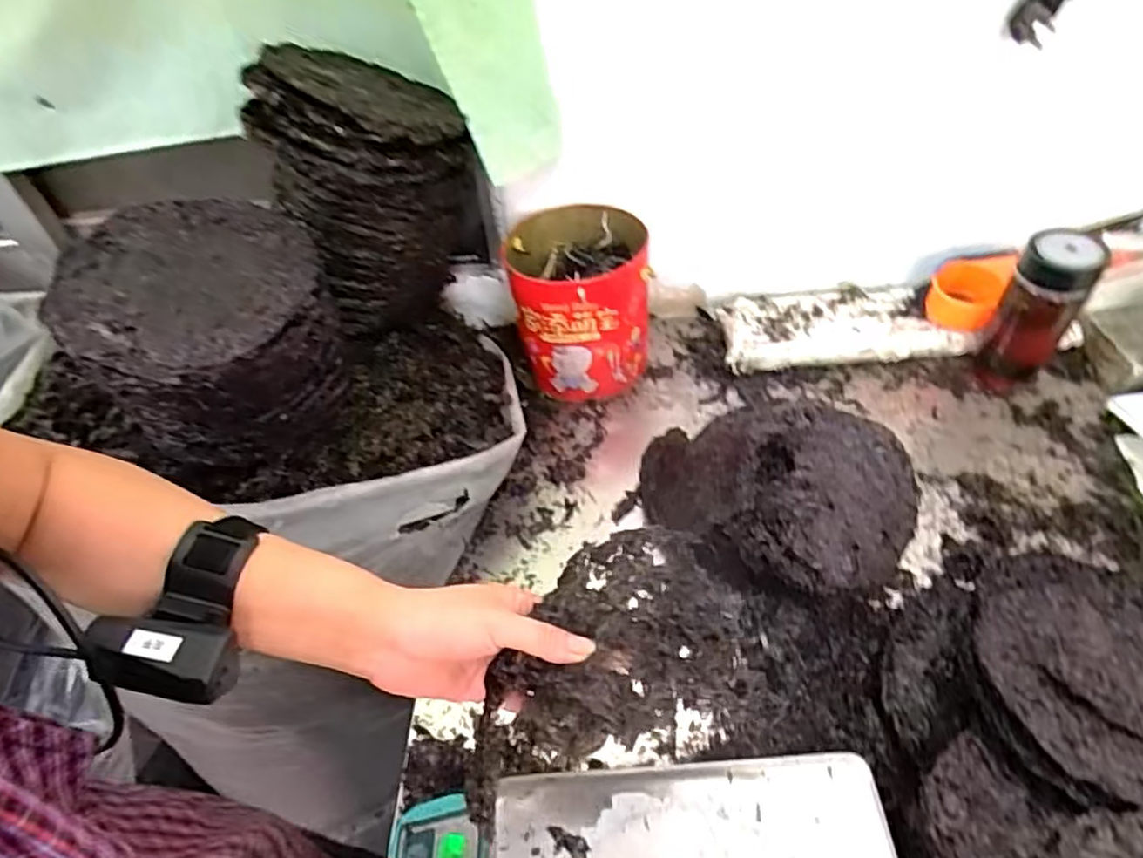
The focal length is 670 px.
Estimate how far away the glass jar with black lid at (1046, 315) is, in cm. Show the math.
Opposite edges: (1082, 231), (990, 386)
Actual span ≈ 20.3 cm
Apparent span = √((1082 − 990)² + (386 − 231)²) = 180 px
Distance = focal length × actual span / apparent span = 670 × 20.3 / 180 = 75.6 cm
